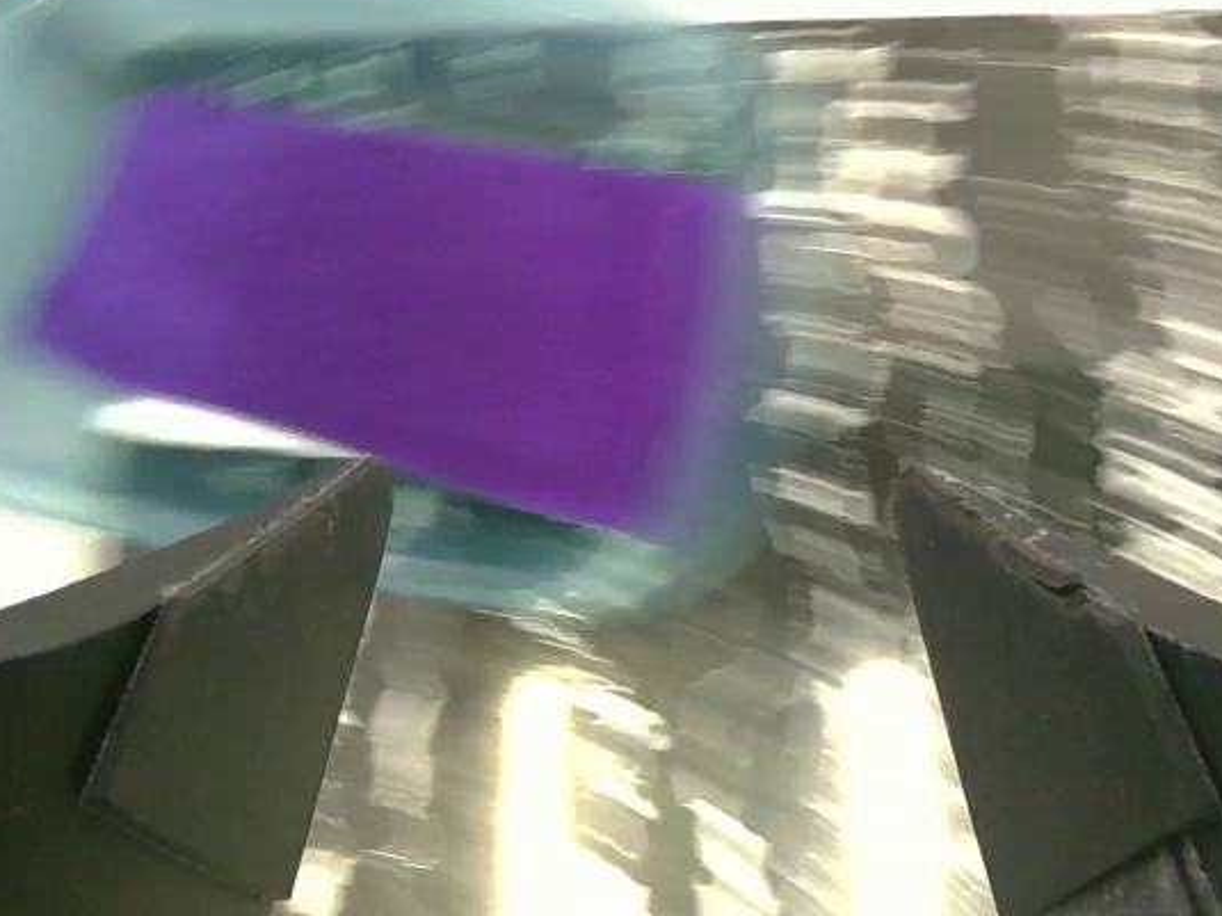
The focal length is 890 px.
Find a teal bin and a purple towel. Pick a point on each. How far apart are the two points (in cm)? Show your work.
Teal bin: pixel (371, 37), depth ≈ 44.2 cm
Purple towel: pixel (489, 320), depth ≈ 36.5 cm
Offset in the image plane ≈ 16.4 cm
Depth offset = 44.2 − 36.5 = 7.7 cm
Straight-line distance = √(offset in the image plane² + depth offset²) = √(16.4² + 7.7²) = 18.1 cm
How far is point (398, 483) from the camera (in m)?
0.382
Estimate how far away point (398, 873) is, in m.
0.371
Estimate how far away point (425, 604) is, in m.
0.393
